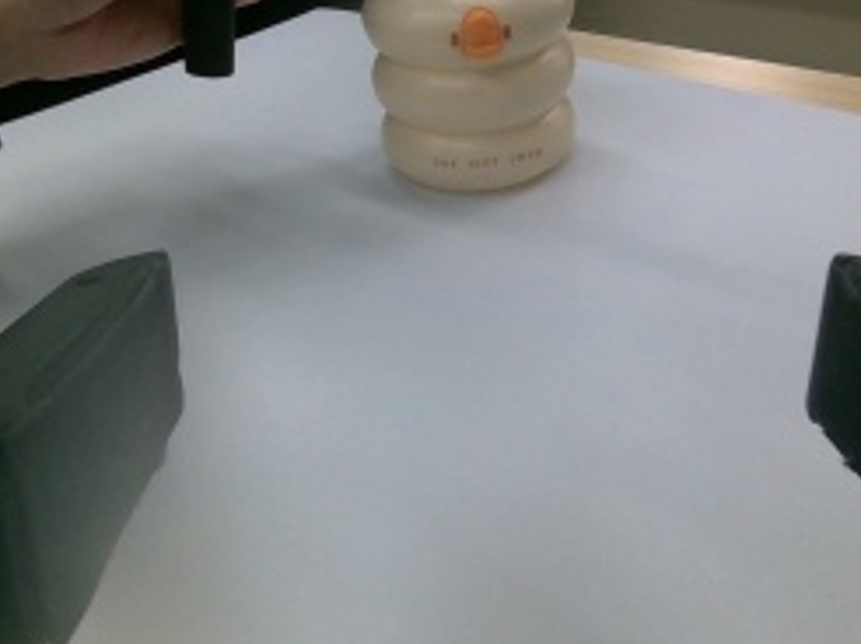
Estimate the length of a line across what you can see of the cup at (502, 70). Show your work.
Actual size ≈ 9.6 cm
Endpoints: (374, 74), (573, 69)
Size in the image = sqrt((573 - 374)^2 + (74 - 69)^2) = 199 px
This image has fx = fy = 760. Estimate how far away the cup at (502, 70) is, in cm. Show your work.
Distance = focal length * actual size / size in the image = 760 * 9.6 / 199 = 36.7 cm
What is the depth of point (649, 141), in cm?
40.6
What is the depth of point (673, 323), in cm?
28.1
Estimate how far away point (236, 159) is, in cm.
45.2
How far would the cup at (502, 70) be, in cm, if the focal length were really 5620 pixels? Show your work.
Distance = focal length * actual size / size in the image = 5620 * 9.6 / 199 = 271.1 cm
